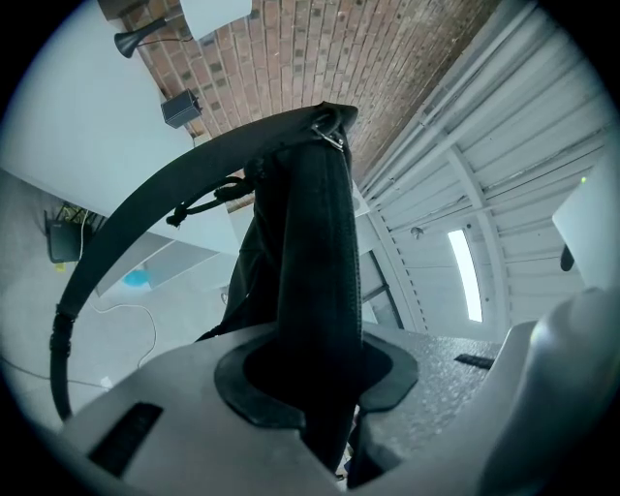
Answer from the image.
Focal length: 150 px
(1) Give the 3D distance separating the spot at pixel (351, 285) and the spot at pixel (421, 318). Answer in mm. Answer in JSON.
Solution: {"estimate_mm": 3821}
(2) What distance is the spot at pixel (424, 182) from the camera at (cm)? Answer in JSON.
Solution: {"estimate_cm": 159.9}
